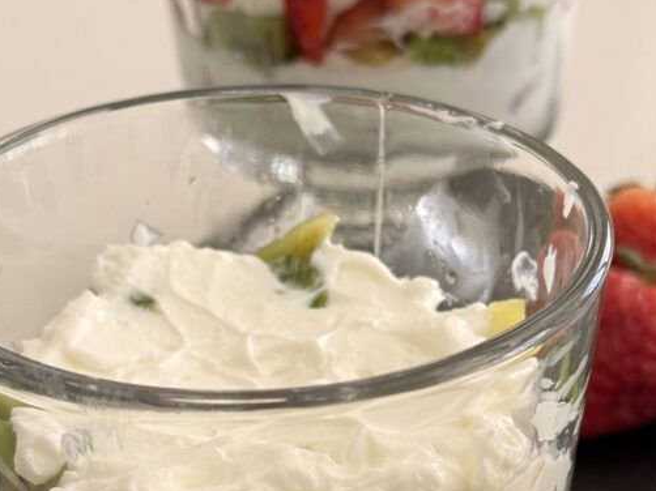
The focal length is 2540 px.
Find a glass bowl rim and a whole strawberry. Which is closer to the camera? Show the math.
Glass bowl rim: at (234, 401), depth ≈ 30.2 cm
Whole strawberry: at (639, 355), depth ≈ 47.2 cm
Depths: 30.2 < 47.2
Closer to the camera: glass bowl rim
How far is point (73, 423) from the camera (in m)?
0.314
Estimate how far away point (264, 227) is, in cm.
40.2
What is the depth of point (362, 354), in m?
0.359
